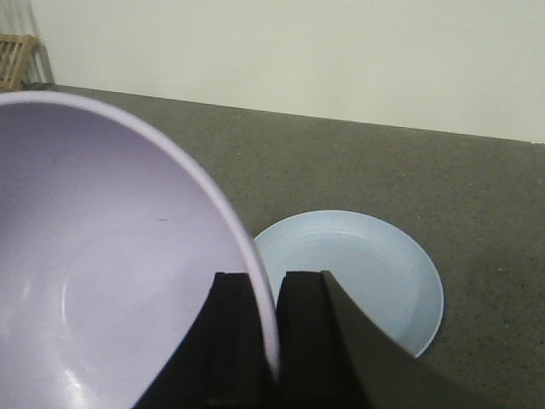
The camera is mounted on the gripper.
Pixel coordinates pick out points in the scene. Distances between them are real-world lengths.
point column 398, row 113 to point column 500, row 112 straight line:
15 centimetres.
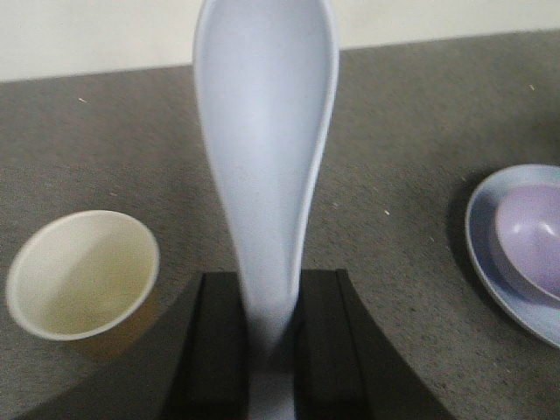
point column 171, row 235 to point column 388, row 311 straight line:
23 centimetres.
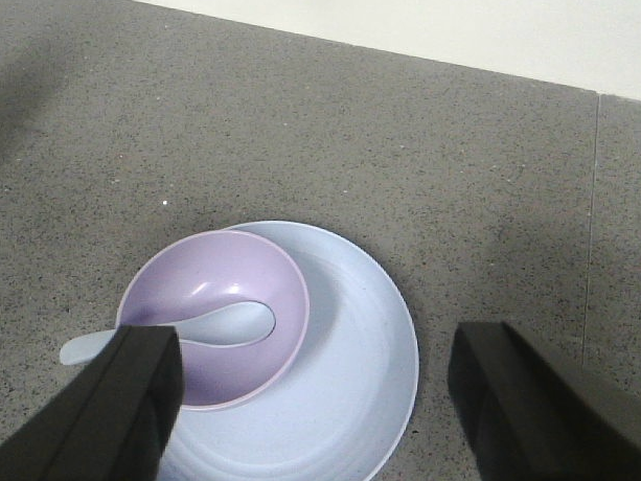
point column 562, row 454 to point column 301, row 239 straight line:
36 centimetres.
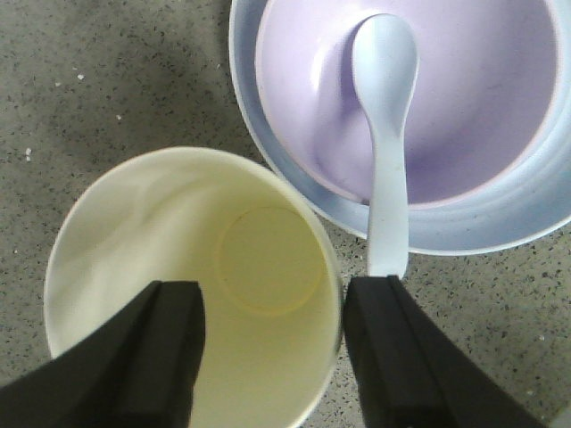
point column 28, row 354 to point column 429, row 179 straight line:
25 centimetres.
